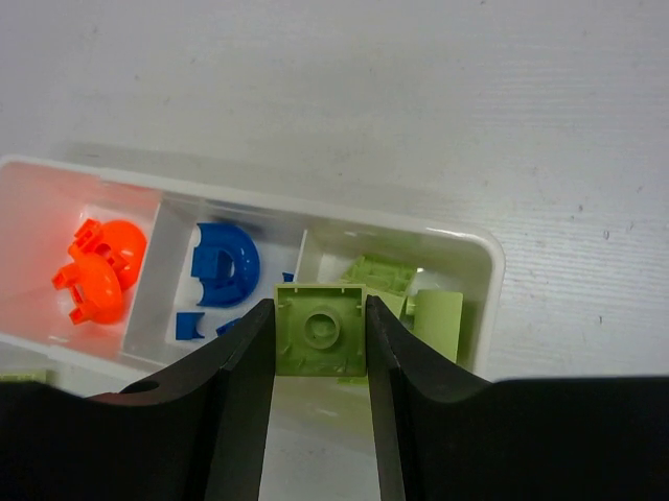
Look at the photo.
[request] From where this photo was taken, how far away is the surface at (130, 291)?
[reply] 26.2 centimetres
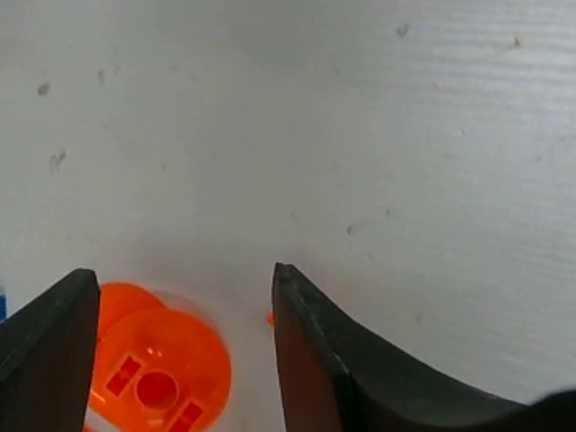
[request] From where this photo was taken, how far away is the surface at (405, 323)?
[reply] 20.5 centimetres
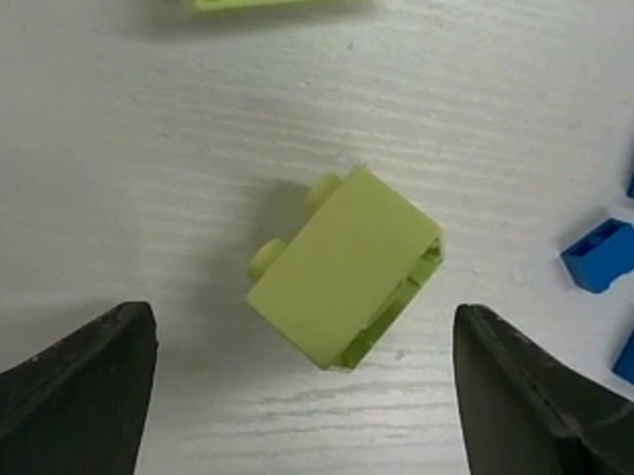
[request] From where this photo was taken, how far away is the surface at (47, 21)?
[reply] 14.6 centimetres
